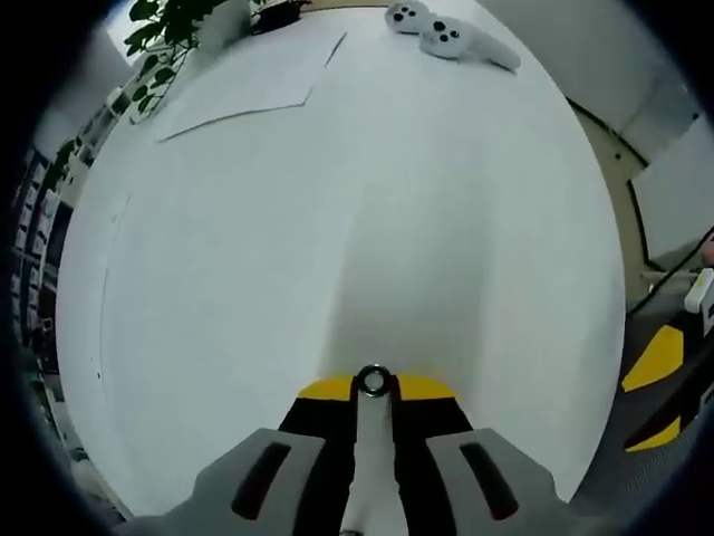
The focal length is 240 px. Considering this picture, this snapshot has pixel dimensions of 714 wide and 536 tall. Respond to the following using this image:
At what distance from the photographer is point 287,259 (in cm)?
14.1

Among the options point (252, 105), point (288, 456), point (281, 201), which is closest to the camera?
point (288, 456)

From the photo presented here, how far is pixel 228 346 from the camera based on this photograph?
0.429 ft

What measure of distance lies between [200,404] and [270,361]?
0.081 meters

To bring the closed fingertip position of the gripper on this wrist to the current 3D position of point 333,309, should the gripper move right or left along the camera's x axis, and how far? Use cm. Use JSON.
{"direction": "left", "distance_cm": 1.8}

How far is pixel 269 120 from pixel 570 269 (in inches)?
11.15

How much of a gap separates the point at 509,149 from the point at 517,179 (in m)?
0.032

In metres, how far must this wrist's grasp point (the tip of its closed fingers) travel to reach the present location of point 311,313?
0.041

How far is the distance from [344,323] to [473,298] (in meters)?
0.077

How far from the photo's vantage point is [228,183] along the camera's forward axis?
0.158 metres

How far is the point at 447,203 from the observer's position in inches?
5.62

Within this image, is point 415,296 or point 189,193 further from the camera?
point 189,193

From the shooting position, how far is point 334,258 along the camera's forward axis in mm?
139

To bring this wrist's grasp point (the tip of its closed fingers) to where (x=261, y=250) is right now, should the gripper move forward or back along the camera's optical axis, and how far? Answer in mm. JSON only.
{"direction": "forward", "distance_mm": 19}

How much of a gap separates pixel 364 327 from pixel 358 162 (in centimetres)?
11.0

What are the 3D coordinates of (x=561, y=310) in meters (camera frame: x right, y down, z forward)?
(0.135, 0.027, 0.123)

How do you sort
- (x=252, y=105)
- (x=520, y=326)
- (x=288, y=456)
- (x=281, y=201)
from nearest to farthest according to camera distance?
1. (x=288, y=456)
2. (x=520, y=326)
3. (x=281, y=201)
4. (x=252, y=105)

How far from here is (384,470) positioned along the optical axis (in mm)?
109

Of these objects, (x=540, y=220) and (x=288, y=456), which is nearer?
(x=288, y=456)

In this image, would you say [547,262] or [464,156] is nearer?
[547,262]

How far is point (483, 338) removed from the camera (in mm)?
124

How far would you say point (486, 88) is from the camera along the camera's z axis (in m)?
0.171

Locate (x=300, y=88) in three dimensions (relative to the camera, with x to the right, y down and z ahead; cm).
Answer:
(-7.0, -18.7, 18.0)

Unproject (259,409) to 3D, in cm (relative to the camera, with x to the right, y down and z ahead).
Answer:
(-7.1, 8.9, 12.1)

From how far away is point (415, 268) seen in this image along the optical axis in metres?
0.135

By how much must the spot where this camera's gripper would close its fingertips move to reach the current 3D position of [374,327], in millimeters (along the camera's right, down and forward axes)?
(5, -19, 5)

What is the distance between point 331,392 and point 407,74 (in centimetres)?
27.5
